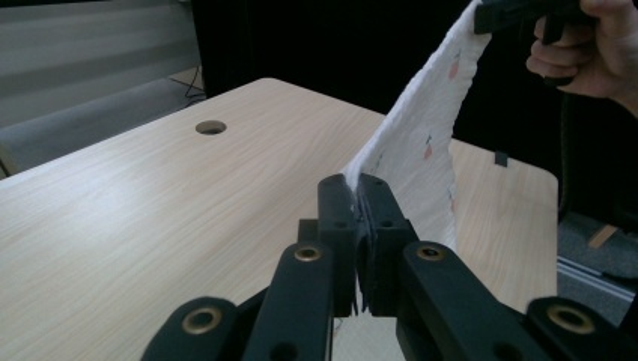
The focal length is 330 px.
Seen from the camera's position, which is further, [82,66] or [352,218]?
[82,66]

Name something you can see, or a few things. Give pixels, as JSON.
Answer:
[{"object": "cloth", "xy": [420, 136]}]

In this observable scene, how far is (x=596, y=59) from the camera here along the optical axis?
301 mm

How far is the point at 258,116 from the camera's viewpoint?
0.582 meters

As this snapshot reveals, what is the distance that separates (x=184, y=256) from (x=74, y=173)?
21.0 cm

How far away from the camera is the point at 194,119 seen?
0.549 m

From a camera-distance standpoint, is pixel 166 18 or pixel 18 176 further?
pixel 166 18

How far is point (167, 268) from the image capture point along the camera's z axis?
31.5 cm

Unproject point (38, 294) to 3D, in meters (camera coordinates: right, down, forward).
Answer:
(-0.243, 0.100, 0.281)

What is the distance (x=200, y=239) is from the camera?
34.7 centimetres

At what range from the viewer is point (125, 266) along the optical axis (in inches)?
12.26

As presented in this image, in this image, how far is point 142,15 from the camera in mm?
1593

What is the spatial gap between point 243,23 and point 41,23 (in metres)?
0.847

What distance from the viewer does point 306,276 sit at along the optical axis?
6.5 cm

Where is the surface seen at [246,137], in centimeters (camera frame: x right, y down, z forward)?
(-11.4, -6.7, 52.0)

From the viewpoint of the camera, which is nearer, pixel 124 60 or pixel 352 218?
pixel 352 218

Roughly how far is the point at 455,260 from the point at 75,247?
14.76 inches

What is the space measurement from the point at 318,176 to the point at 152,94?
73.87 inches
